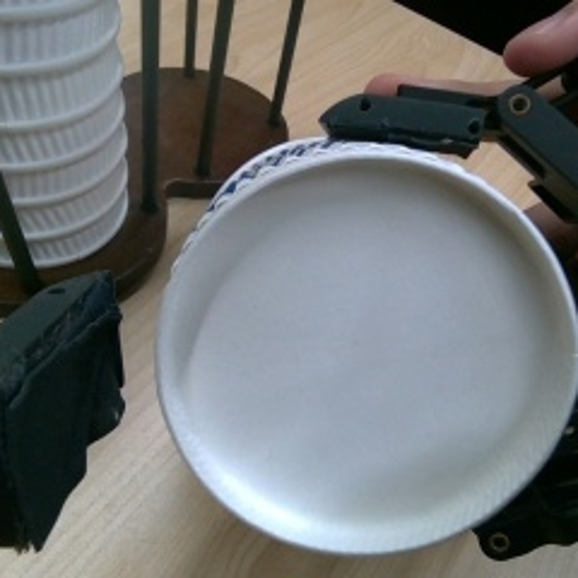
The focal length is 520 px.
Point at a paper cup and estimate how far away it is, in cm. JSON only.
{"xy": [372, 350], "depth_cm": 8.9}
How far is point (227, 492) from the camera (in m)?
0.090
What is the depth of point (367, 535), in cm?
9.0
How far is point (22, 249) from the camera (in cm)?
18.3
